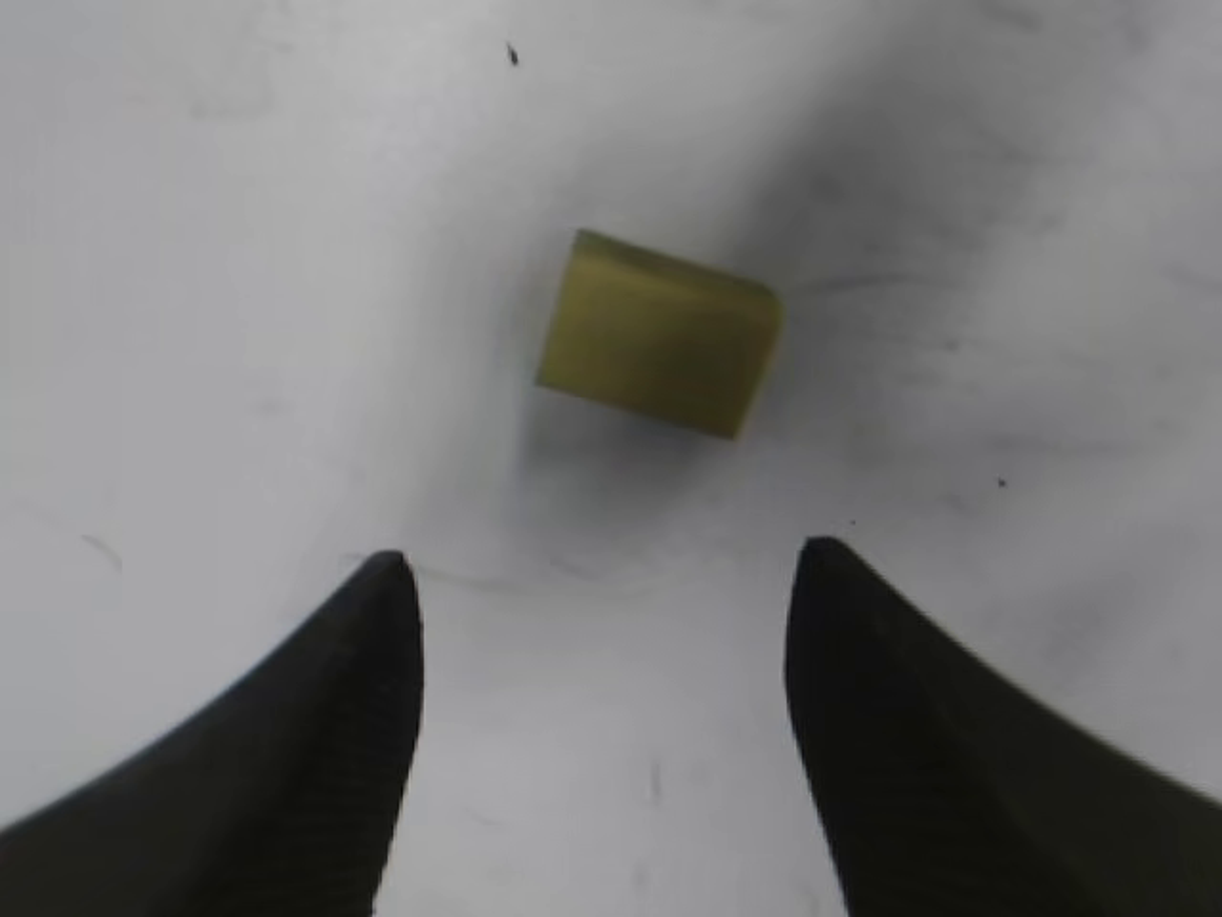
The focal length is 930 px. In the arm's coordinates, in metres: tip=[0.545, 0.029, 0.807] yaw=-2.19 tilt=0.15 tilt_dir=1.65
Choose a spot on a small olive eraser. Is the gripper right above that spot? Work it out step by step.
Small olive eraser: pixel (669, 339)
Where the gripper would land: (629, 463)
Gap right in the picture ≈ 0.006 m
Gap up in the picture ≈ 0.028 m
Picture right, in the arm's axes = (cos(yaw), sin(yaw)) = (cos(-2.19), sin(-2.19)) = (-0.580, -0.814)
Picture up, in the arm's axes = (-sin(yaw), cos(yaw)) = (0.814, -0.580)
Move = gap right × picture right + gap up × picture up = 0.006 × (-0.580, -0.814) + 0.028 × (0.814, -0.580) = (0.019, -0.021) m
Target = tip + move = (0.545, 0.029) + (0.019, -0.021) = (0.564, 0.008) m
Length of the move = √(0.019² + (-0.021)²) = 0.028 m
Lined up (within 0.02 m)? 0.028 ≥ 0.02, so no
